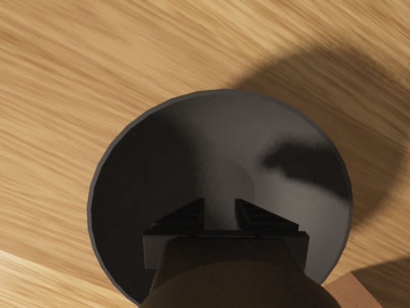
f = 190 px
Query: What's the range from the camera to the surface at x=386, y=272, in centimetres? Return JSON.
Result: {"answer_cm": 22.0}
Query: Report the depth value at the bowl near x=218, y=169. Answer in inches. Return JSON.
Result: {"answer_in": 7.3}
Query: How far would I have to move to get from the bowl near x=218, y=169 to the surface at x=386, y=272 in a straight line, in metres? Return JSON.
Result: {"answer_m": 0.228}
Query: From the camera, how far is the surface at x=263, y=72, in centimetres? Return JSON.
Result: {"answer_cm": 17.0}
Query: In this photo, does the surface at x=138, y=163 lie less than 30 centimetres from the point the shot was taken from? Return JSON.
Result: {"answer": true}
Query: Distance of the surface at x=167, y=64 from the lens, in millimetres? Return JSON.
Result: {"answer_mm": 167}
